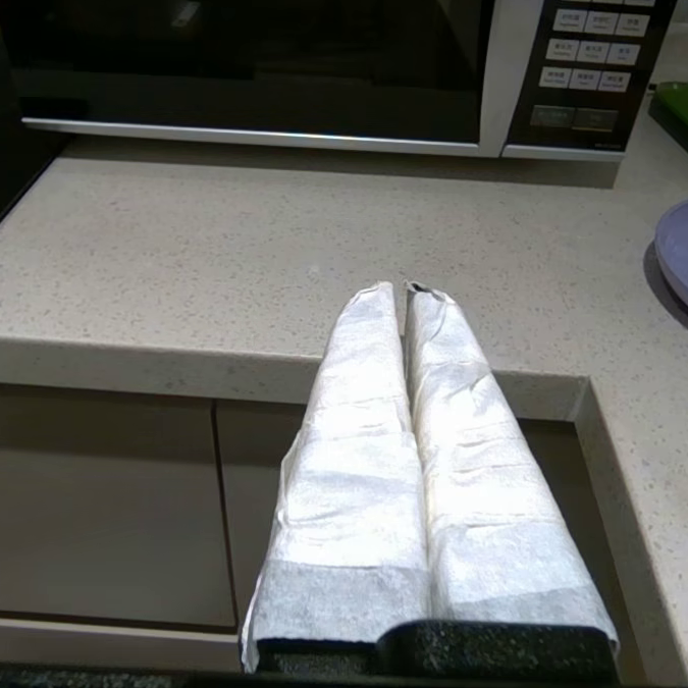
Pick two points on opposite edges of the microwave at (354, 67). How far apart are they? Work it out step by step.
Real size ≈ 47.2 cm
Opposite edges: (12, 67), (652, 67)
Size in the image = 652 − 12 = 640 px
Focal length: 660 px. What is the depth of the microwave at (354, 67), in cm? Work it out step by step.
Distance from the camera = focal length × real size ÷ size in the image = 660 × 47.2 ÷ 640 = 48.7 cm
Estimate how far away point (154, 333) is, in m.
0.38
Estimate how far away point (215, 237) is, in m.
0.45
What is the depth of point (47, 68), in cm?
48.7
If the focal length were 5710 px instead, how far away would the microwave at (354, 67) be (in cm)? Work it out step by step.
Distance from the camera = focal length × real size ÷ size in the image = 5710 × 47.2 ÷ 640 = 421.1 cm
